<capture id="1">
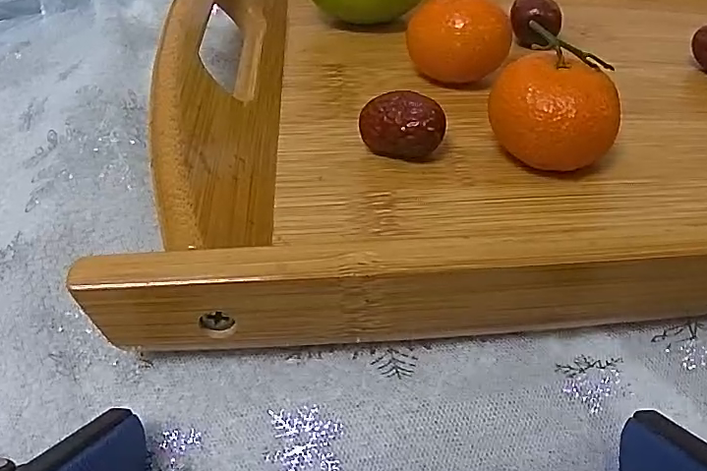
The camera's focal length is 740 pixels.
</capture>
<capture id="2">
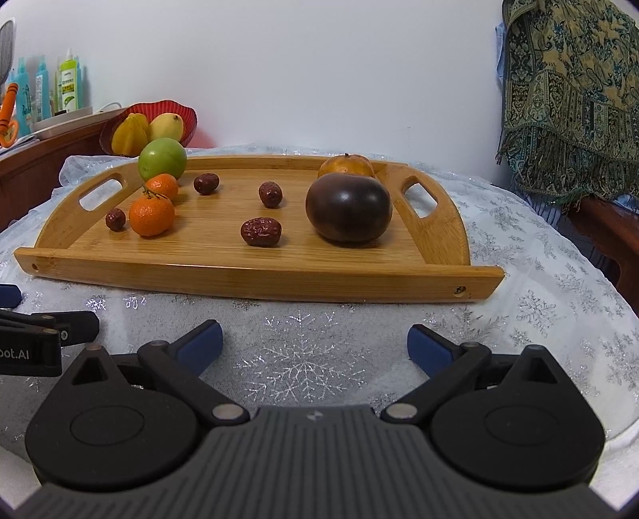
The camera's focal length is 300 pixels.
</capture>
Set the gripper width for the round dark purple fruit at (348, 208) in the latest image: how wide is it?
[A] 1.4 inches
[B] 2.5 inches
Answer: B
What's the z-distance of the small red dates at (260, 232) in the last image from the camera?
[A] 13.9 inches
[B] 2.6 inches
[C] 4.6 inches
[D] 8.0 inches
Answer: D
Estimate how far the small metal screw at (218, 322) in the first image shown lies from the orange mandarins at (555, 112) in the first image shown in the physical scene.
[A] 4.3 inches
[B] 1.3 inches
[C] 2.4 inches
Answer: A
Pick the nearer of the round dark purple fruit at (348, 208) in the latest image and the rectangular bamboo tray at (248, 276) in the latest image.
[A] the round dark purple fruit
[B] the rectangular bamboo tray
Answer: B
